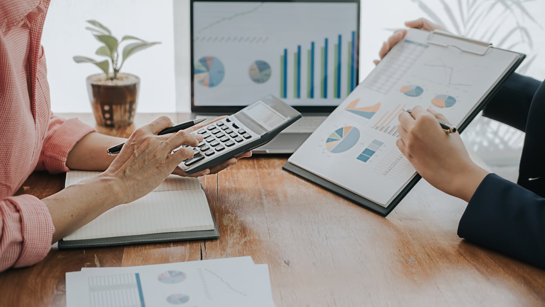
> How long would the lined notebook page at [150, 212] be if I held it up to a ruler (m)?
~0.186 metres
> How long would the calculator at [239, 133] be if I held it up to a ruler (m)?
~0.176 metres
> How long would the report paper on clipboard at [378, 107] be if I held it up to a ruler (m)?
~0.319 metres
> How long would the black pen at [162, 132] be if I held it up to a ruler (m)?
~0.138 metres
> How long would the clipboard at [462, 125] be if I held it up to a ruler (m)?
~0.312 metres
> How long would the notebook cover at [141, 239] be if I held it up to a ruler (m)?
~0.195 metres
